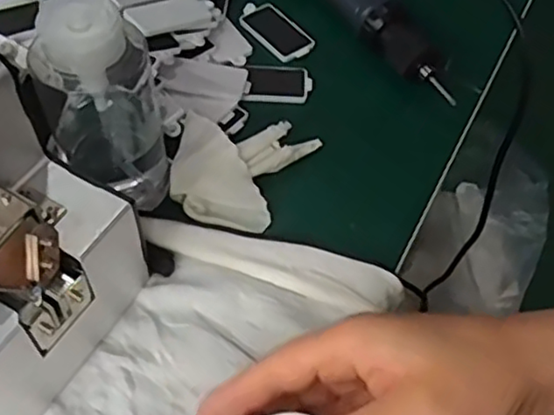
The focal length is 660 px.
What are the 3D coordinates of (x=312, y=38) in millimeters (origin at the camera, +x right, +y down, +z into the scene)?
(27, -132, 512)

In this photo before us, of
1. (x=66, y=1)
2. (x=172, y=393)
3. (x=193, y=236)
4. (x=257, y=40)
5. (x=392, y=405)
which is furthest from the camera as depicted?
(x=257, y=40)

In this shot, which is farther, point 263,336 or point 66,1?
point 263,336

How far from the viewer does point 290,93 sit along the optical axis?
0.473 m

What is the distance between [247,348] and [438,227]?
61.0 cm

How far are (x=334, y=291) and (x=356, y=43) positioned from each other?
0.696ft

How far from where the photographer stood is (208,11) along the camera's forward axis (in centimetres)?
49.4

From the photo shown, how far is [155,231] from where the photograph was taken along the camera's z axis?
1.301 feet

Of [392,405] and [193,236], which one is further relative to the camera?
[193,236]

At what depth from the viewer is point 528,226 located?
0.920m

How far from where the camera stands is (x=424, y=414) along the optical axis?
0.256 m

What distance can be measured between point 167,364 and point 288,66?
24.3 cm

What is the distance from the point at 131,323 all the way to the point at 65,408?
5.5 centimetres

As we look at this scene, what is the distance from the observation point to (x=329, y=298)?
380mm

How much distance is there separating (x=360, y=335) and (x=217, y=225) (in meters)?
0.156

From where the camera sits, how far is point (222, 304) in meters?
0.380

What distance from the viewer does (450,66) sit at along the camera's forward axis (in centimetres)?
50.8

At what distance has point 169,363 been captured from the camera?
1.184ft

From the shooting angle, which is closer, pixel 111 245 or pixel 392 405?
pixel 392 405

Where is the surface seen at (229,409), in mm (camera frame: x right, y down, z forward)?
(-21, 92, 302)

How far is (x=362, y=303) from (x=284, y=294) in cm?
4.5

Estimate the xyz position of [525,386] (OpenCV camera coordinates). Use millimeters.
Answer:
(101, 73, 269)

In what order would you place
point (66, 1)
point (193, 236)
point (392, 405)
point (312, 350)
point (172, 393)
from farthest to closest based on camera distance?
1. point (193, 236)
2. point (172, 393)
3. point (66, 1)
4. point (312, 350)
5. point (392, 405)
